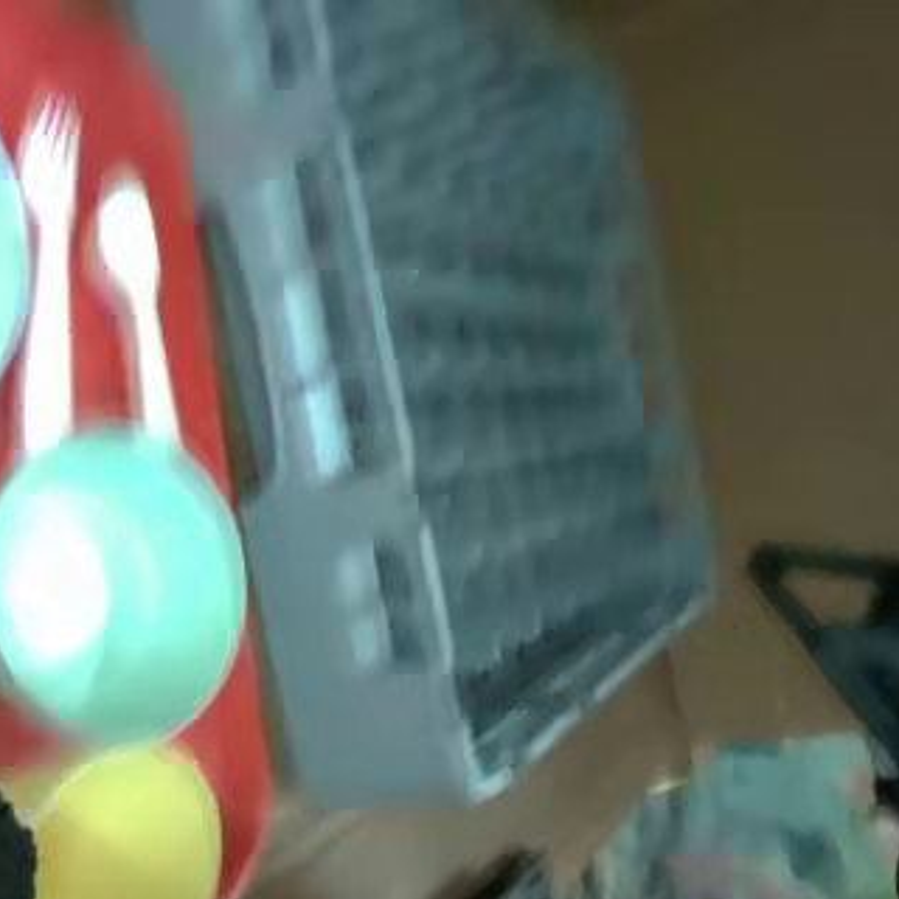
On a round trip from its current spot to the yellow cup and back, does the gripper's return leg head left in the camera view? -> No
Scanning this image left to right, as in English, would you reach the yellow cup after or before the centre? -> Before
